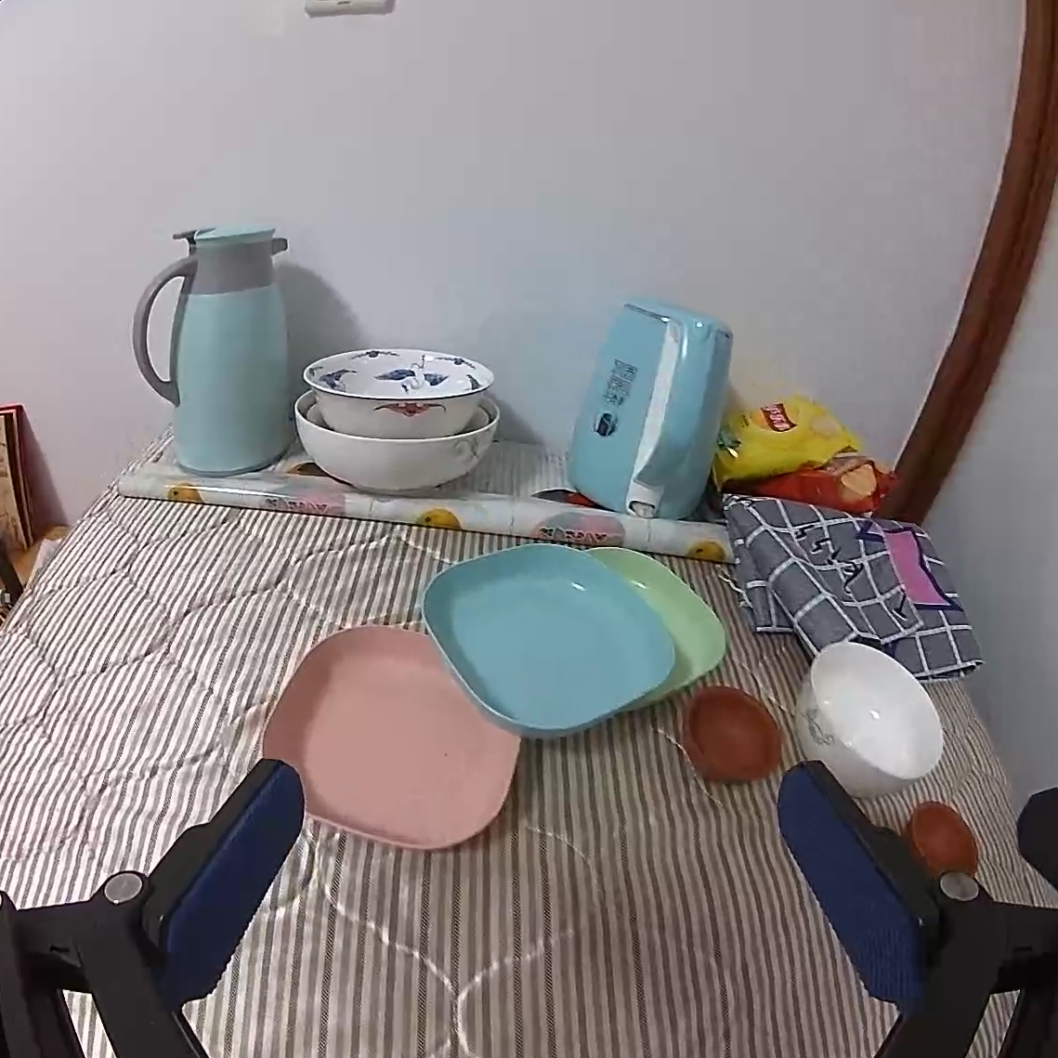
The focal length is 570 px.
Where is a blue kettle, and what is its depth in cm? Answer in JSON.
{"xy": [650, 412], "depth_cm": 47.9}
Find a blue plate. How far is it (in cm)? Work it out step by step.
Location: (548, 649)
Opposite edges: (454, 675), (647, 591)
Apparent span = √((647 - 454)² + (675 - 591)²) = 210 px
Physical span ≈ 14.0 cm
Depth = focal length × physical span / apparent span = 570 × 14.0 / 210 = 38.0 cm
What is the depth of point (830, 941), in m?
0.27
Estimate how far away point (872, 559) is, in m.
0.50
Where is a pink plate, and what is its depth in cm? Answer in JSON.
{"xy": [390, 737], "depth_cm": 32.8}
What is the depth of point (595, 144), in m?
0.43
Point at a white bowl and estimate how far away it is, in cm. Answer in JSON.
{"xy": [868, 719], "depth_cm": 38.5}
